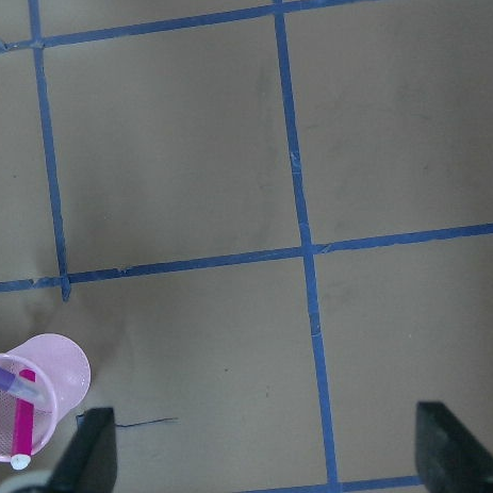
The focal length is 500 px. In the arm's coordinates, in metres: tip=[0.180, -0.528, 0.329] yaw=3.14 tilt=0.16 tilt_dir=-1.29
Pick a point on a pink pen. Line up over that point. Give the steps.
Pink pen: pixel (23, 426)
Spot straight below the gripper: (255, 308)
Error right in the image ≈ -0.199 m
Error up in the image ≈ -0.086 m
Image right, in the arm's axes = (cos(yaw), sin(yaw)) = (cos(3.14), sin(3.14)) = (-1.000, 0.002)
Image up, in the arm's axes = (-sin(yaw), cos(yaw)) = (-0.002, -1.000)
Move = error right * image right + error up * image up = -0.199 * (-1.000, 0.002) + (-0.086) * (-0.002, -1.000) = (0.199, 0.086) m
Target = tip + move = (0.180, -0.528) + (0.199, 0.086) = (0.379, -0.442) m
Distance to move = sqrt(0.199^2 + 0.086^2) = 0.217 m
Lined up before moving (within 0.02 m)? 0.217 >= 0.02, so no
